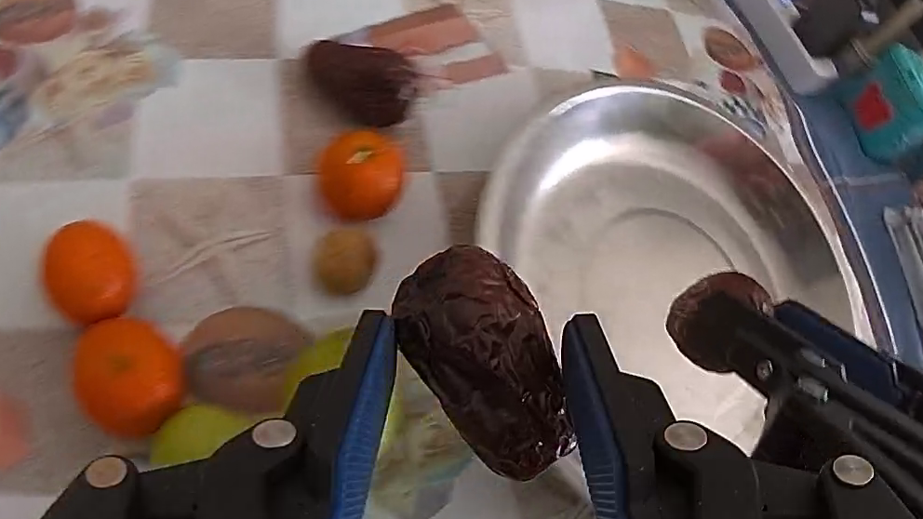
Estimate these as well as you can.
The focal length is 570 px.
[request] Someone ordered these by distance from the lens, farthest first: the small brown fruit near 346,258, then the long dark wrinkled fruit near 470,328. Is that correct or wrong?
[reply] correct
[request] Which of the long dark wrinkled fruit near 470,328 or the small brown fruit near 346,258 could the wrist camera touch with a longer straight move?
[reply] the small brown fruit
